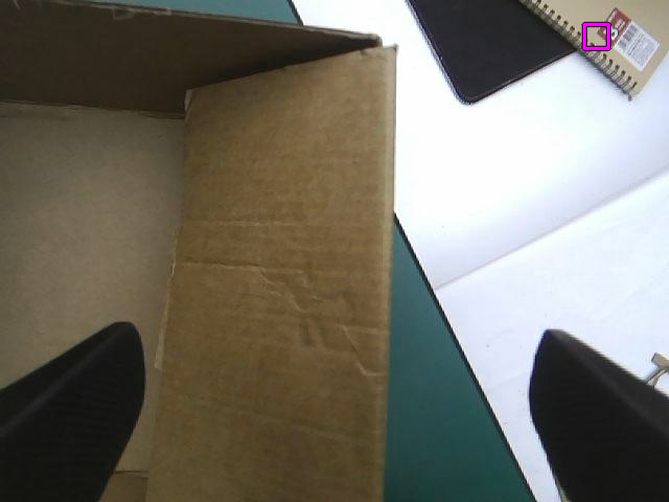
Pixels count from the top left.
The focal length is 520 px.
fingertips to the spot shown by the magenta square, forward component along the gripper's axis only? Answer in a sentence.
Only counting the approach direction, the spot shown by the magenta square is forward of the fingertip plane by 364 millimeters.
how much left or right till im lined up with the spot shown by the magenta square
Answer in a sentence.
I need to move sideways to line up with the spot shown by the magenta square, and the move is 219 millimeters right.
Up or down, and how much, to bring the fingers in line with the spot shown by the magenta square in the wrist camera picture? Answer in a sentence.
Aligning the fingers with the spot shown by the magenta square, as seen in the wrist camera, takes a vertical move of 68 millimeters up.
